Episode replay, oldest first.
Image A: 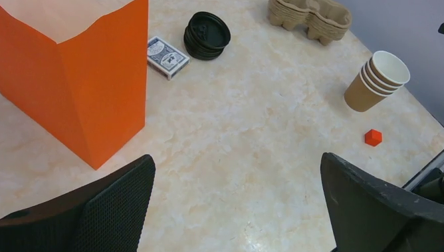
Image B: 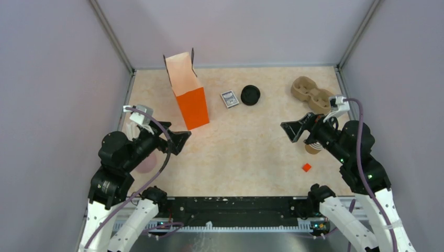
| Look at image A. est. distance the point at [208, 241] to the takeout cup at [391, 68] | 0.51 m |
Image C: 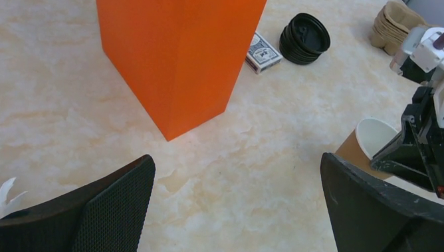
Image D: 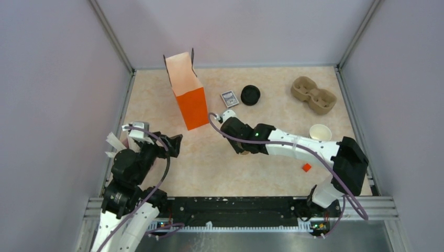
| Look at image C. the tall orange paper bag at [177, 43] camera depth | 0.28 m |
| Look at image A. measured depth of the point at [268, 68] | 0.67 m |
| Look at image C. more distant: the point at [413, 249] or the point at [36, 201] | The point at [36, 201] |
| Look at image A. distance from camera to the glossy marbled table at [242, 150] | 0.54 m |
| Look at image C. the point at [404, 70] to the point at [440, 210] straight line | 0.20 m |
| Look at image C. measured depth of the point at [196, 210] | 0.39 m |
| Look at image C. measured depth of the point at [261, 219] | 0.40 m |
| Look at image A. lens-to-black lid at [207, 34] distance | 0.62 m |
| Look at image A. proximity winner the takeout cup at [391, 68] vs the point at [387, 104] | The takeout cup at [391, 68] |
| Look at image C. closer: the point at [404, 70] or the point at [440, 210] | The point at [440, 210] |
